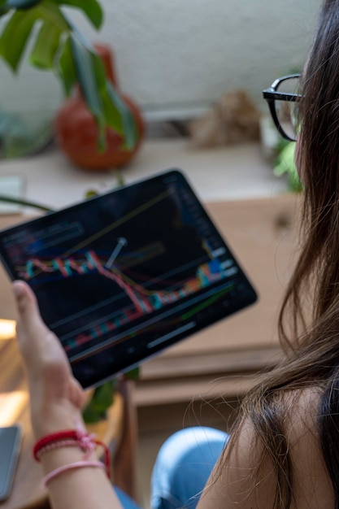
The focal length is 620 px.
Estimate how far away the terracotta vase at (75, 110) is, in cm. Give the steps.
Opposite edges: (99, 44), (99, 170)
Physical size ≈ 28.2 cm
Apparent size = 170 - 44 = 126 px
Depth = focal length · physical size / apparent size = 620 · 28.2 / 126 = 138.8 cm
